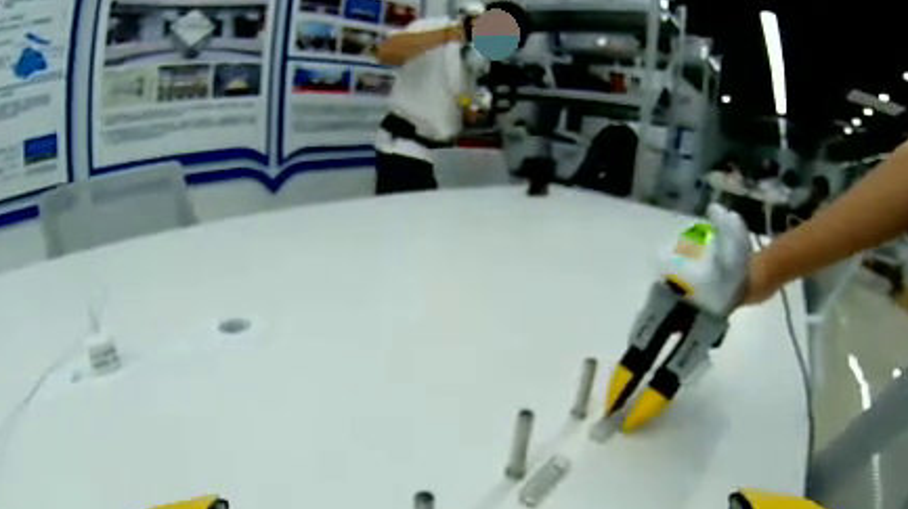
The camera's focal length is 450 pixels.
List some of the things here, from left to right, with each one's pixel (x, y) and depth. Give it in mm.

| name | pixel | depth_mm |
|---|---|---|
| white cable plug | [103, 357] | 335 |
| gray mesh chair | [454, 168] | 1632 |
| metal cylinder | [516, 466] | 307 |

